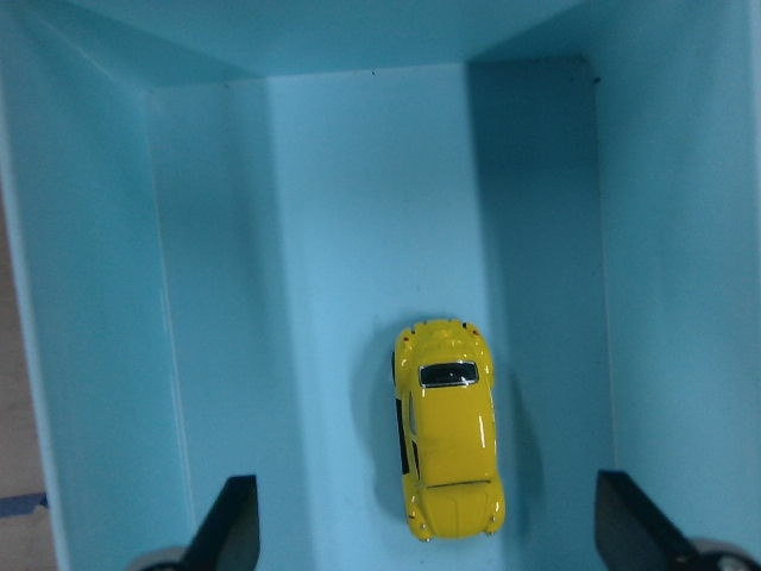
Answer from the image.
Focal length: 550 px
<question>Is moving up or moving down in the wrist cam view what aims the gripper at the yellow beetle car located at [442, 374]?</question>
<answer>up</answer>
<question>How far across, left or right, is the yellow beetle car from the jaws? (Unit: m)</question>
<answer>right by 0.013 metres</answer>
<question>What's the along-axis gap between the gripper tips and the yellow beetle car? (Unit: m)</question>
<answer>0.078 metres</answer>
